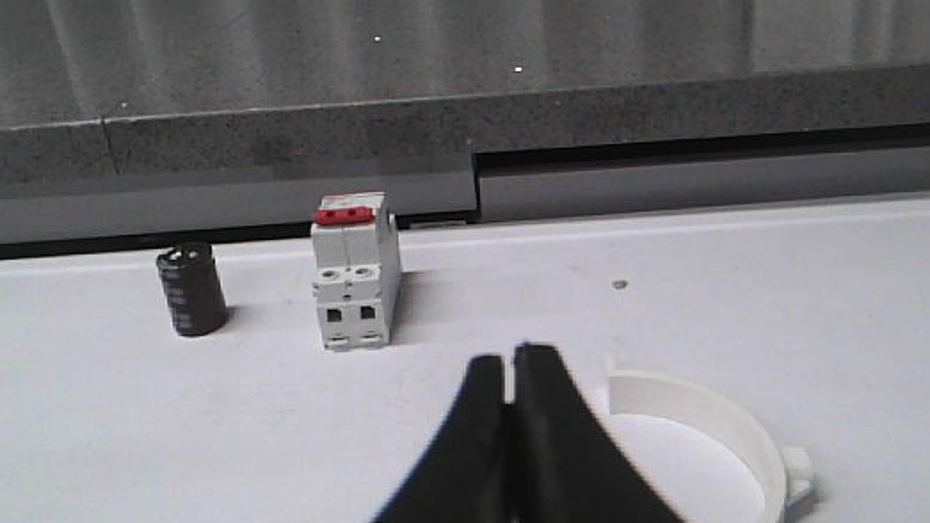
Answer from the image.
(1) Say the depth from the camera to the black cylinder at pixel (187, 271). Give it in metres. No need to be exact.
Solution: Roughly 0.48 metres from the viewpoint.
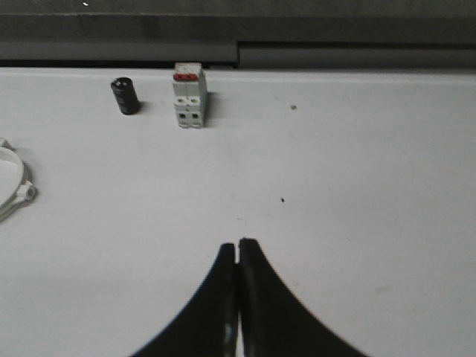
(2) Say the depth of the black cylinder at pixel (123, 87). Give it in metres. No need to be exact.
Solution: Roughly 0.51 metres from the viewpoint.
